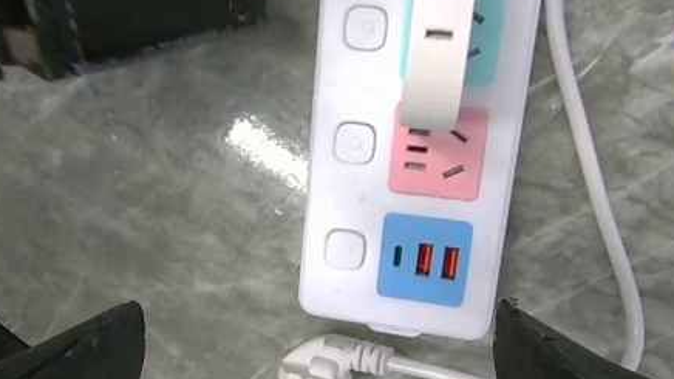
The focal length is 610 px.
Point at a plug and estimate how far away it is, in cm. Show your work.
Location: (449, 23)
Edge pixels: (413, 6), (472, 13)
Span in pixels = sqrt((472 - 413)^2 + (13 - 6)^2) = 59 px
Physical span ≈ 1.6 cm
Distance = focal length * physical span / span in pixels = 610 * 1.6 / 59 = 16.5 cm
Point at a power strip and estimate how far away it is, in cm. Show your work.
Location: (359, 194)
Edge pixels: (315, 93), (524, 110)
Span in pixels = sqrt((524 - 315)^2 + (110 - 93)^2) = 210 px
Physical span ≈ 7.7 cm
Distance = focal length * physical span / span in pixels = 610 * 7.7 / 210 = 22.4 cm
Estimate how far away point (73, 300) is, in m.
0.317
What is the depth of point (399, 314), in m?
0.243
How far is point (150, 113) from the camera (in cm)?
28.2
